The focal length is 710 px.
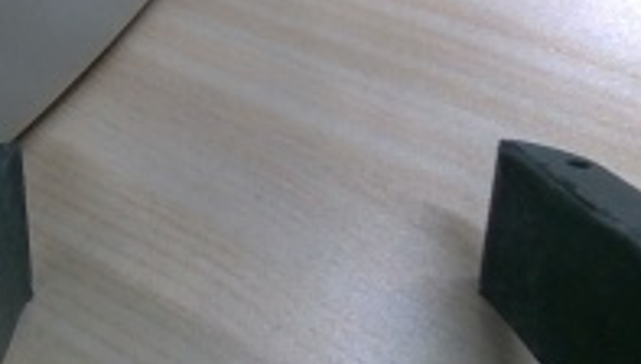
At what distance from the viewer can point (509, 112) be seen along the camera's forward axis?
132mm

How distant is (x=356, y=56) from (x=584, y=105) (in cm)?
4.1

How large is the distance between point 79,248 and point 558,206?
0.069 meters

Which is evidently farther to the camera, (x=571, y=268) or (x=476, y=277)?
(x=476, y=277)

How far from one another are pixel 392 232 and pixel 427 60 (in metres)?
0.036

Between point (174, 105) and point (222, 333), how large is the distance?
4.2 cm

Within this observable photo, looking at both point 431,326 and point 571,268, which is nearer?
point 571,268

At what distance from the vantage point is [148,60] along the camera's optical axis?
12.7 cm

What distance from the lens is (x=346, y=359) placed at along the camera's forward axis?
108mm

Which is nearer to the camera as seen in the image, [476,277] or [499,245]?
[499,245]

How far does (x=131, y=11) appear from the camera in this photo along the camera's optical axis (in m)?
0.129

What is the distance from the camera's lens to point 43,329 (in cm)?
10.2

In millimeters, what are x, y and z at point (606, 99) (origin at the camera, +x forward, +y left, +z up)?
(137, -50, 15)

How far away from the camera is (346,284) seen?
113 millimetres

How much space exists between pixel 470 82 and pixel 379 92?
1.7 centimetres

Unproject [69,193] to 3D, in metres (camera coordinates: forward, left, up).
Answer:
(0.113, 0.041, -0.002)

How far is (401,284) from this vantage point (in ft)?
0.376

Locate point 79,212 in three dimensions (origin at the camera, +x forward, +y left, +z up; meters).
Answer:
(0.111, 0.039, -0.005)

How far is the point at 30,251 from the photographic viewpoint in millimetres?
108

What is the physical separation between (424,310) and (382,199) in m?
0.019

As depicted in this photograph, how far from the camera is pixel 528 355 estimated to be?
0.113m
